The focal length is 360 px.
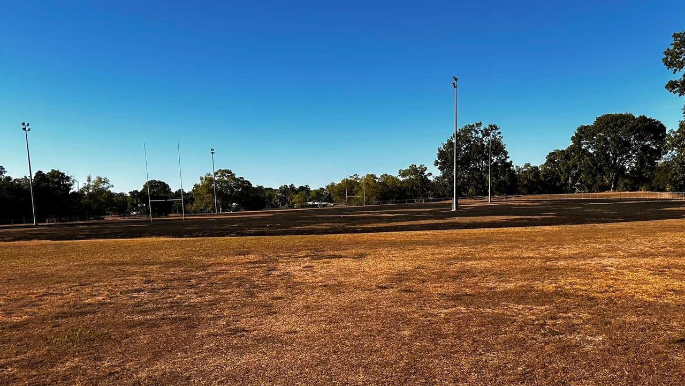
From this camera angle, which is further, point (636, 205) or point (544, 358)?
point (636, 205)

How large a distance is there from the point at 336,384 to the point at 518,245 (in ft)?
31.7

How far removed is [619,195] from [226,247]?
80743mm

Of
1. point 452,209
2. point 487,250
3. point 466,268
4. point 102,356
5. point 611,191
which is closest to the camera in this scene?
point 102,356

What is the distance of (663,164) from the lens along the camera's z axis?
151ft

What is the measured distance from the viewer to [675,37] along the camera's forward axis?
2980 centimetres

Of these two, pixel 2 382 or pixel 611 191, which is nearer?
pixel 2 382

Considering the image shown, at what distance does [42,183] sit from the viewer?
68.2 m

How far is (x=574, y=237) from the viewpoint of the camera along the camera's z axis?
41.8ft

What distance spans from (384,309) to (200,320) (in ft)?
9.06

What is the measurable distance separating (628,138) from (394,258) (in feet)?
305

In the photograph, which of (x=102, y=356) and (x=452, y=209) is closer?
(x=102, y=356)

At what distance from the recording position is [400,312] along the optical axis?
17.5 ft

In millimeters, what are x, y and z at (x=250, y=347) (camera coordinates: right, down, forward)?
(-1109, 1855, 4289)

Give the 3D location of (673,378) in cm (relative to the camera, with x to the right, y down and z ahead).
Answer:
(305, 171, 329)

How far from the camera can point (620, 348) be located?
12.8 feet

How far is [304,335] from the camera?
4.60 metres

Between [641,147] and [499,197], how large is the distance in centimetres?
3352

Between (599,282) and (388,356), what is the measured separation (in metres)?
4.90

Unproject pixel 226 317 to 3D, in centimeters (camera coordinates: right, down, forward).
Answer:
(-177, 188, 542)

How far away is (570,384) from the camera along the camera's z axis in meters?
3.28

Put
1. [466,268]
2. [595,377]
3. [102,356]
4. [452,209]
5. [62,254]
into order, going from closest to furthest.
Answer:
[595,377] → [102,356] → [466,268] → [62,254] → [452,209]

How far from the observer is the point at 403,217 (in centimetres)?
2975
